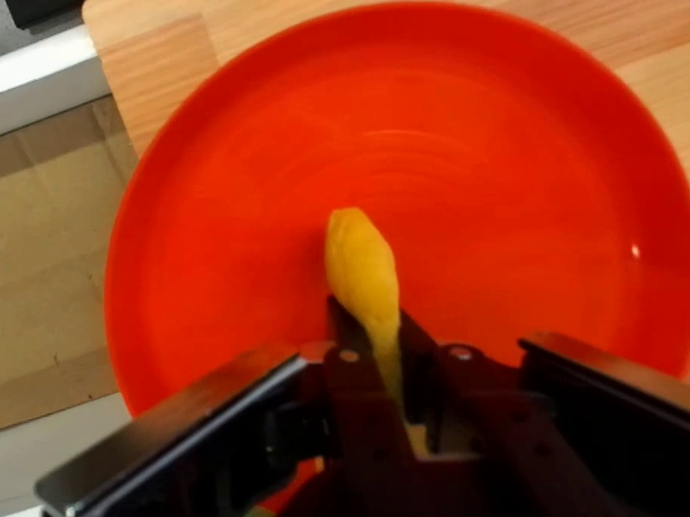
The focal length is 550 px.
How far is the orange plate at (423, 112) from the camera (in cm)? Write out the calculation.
Real span ~ 16.7 cm
Opposite edges: (117, 219), (684, 179)
Span in the image = sqrt((684 - 117)**2 + (219 - 179)**2) = 568 px
Distance = focal length * real span / span in the image = 550 * 16.7 / 568 = 16.2 cm
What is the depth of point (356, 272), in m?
0.149
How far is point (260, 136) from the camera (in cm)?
17.9
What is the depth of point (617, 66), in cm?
18.3
